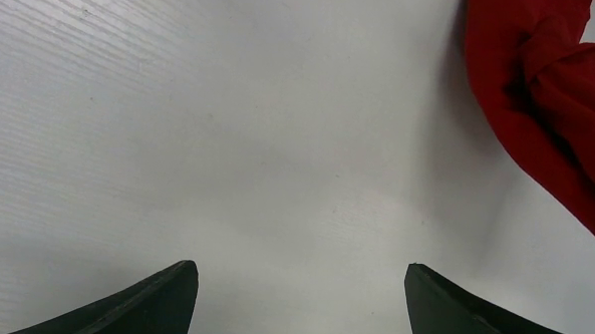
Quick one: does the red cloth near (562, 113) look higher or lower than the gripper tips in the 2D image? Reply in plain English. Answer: In the 2D image, the red cloth near (562, 113) appears higher than the gripper tips.
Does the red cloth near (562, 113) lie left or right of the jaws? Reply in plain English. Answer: The lateral correction needed for the red cloth is to the right.
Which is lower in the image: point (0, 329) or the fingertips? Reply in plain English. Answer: In the image, point (0, 329) appears lower than the fingertips.
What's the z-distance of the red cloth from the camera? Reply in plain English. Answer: The distance from the camera to the red cloth is 0.251 m.
